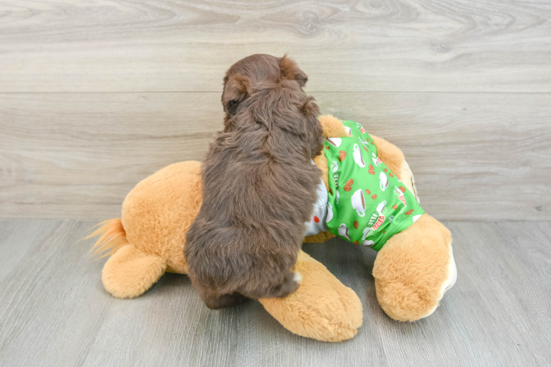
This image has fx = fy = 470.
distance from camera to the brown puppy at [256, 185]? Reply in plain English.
44.3 cm or so.
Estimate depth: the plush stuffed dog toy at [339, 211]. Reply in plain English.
That's 52.0 cm.
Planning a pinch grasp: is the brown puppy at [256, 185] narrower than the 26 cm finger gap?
yes
